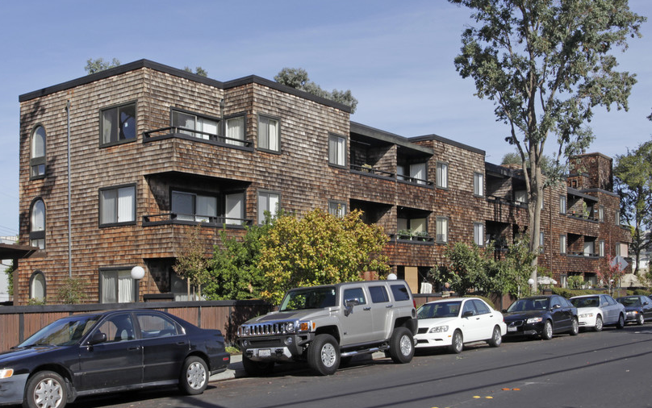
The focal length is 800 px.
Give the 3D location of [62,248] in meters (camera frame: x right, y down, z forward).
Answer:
(-9.86, 1.68, 29.87)

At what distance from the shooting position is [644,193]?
73713 mm

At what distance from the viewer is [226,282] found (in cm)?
2566

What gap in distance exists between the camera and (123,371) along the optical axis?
12.6 m

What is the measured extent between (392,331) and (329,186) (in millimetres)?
15062

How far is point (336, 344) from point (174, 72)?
14649mm

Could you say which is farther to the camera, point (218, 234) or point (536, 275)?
point (536, 275)

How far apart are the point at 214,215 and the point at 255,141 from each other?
3.12 meters

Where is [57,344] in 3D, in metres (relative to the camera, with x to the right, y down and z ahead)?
(-4.11, 2.16, 12.27)

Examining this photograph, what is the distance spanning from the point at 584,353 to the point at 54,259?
1939 centimetres

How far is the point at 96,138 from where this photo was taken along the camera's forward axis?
28858 millimetres

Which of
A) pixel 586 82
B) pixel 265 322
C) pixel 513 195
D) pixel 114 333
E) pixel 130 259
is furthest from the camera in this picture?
pixel 513 195

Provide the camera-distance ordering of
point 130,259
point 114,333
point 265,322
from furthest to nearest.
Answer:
point 130,259, point 265,322, point 114,333

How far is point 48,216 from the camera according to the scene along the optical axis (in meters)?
30.5

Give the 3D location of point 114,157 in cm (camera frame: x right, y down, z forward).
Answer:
(-745, -164, 2811)

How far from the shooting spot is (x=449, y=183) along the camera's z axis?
43139 mm

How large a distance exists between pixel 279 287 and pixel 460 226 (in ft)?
75.1

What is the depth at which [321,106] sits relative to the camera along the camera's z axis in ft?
109

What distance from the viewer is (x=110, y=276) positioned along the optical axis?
92.7 feet

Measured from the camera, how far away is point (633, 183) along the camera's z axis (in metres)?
69.5

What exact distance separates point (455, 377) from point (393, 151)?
24364 millimetres

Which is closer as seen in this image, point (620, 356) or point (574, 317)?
point (620, 356)

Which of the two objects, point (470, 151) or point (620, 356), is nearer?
point (620, 356)
